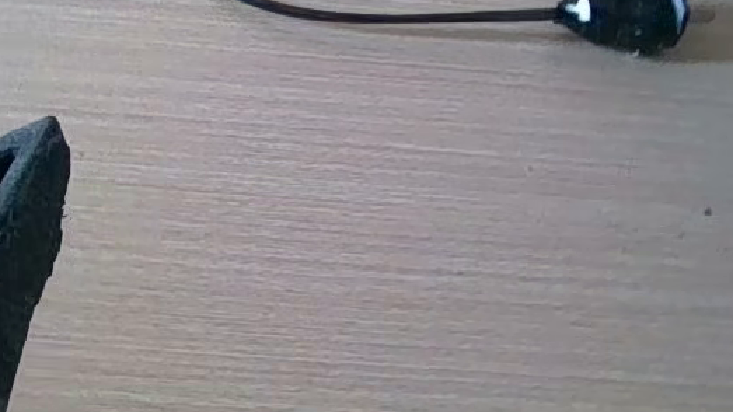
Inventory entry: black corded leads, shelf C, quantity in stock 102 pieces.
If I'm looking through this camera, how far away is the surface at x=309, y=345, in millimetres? 269 mm.
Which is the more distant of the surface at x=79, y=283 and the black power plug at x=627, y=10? The black power plug at x=627, y=10.
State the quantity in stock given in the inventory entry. The entry gives a stock quantity of 102 pieces.
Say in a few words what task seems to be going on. Possibly reaching for a corded object
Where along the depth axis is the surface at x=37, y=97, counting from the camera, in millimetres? 305 mm.
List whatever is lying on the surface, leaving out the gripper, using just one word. Cable
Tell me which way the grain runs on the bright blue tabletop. The tabletop is light beige-brown rather than bright blue, and its grain runs roughly from side to side.
